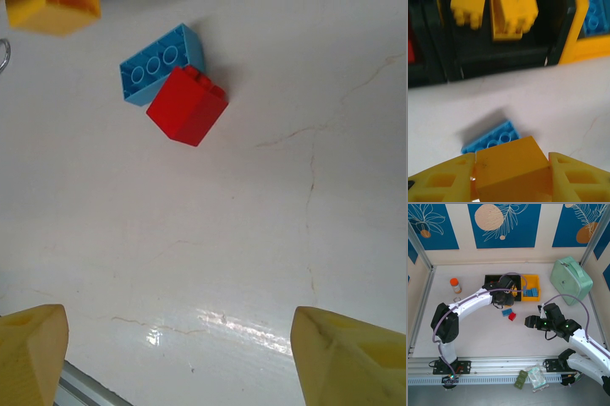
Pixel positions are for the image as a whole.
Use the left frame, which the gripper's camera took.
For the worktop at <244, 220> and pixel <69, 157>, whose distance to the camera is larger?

pixel <69, 157>

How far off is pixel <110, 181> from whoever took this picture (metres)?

0.292 m

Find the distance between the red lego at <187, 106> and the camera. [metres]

0.211 m

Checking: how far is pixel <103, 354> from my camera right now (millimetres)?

291 mm

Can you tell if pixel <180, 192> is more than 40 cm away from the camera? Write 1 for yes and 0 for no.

0

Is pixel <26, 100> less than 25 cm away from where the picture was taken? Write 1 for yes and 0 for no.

0

